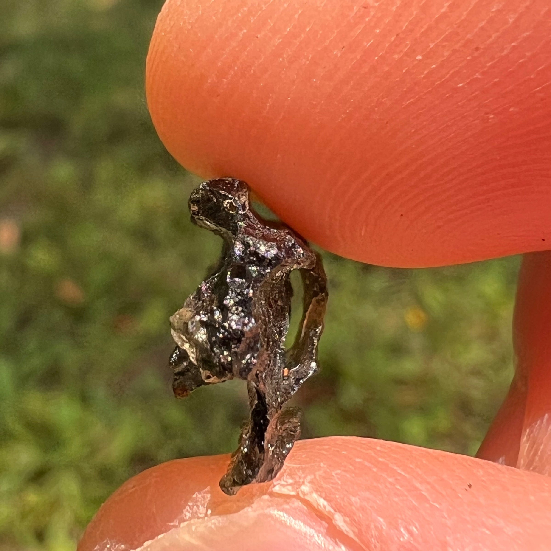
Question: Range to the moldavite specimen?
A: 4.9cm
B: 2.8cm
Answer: A: 4.9cm

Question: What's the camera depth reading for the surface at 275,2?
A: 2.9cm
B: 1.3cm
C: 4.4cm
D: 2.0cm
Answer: C: 4.4cm

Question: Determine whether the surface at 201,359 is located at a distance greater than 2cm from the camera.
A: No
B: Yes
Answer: B: Yes

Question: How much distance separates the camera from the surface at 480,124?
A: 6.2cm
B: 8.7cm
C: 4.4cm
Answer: C: 4.4cm

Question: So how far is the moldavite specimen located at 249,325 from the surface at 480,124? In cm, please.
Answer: 1.6cm.

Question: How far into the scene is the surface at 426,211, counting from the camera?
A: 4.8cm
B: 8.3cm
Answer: A: 4.8cm

